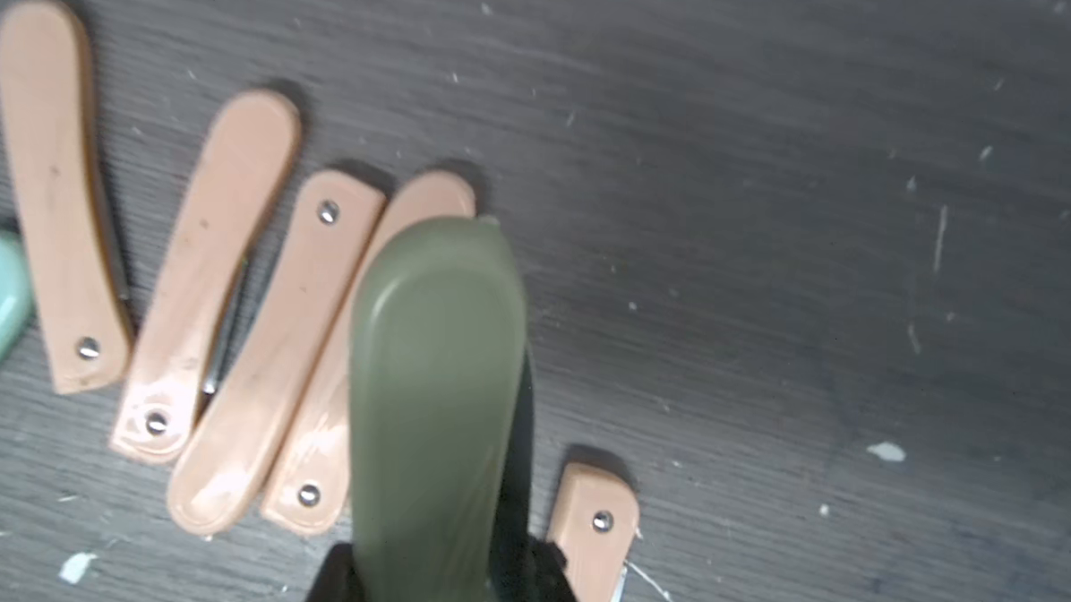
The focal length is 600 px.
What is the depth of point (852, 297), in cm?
16.1
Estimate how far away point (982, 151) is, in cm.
15.9
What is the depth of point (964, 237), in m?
0.159
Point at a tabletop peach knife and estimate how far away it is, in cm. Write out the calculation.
Position in the image: (255, 128)
Edges: (134, 458), (271, 91)
Size in pixels = √((271 − 134)² + (458 − 91)²) = 392 px
Real size ≈ 9.8 cm
Distance = focal length × real size / size in pixels = 600 × 9.8 / 392 = 15.0 cm
